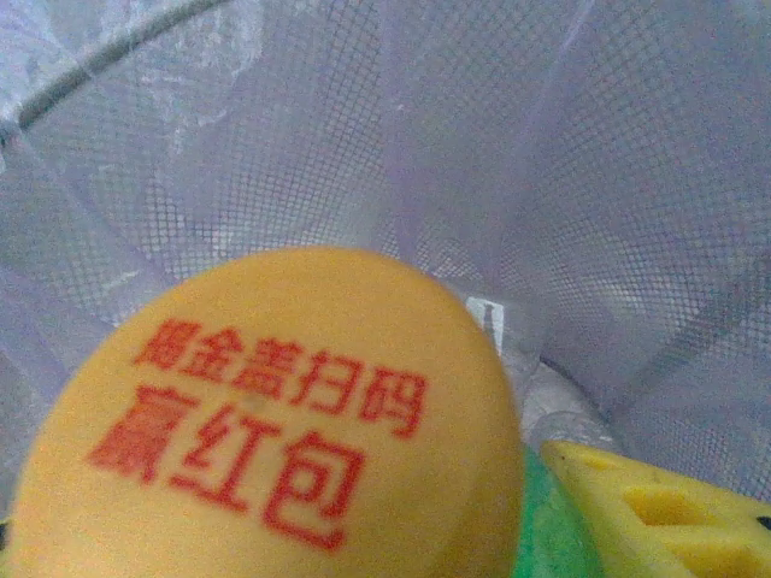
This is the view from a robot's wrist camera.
The left/right displacement of the yellow cap at (301, 414) relative to the tool tip is 11 mm left.
For the arm to point straight at the yellow cap at (301, 414), its up/down shift in the gripper's own frame is 36 mm up.
The camera is separated from the yellow cap at (301, 414) by 54 mm.
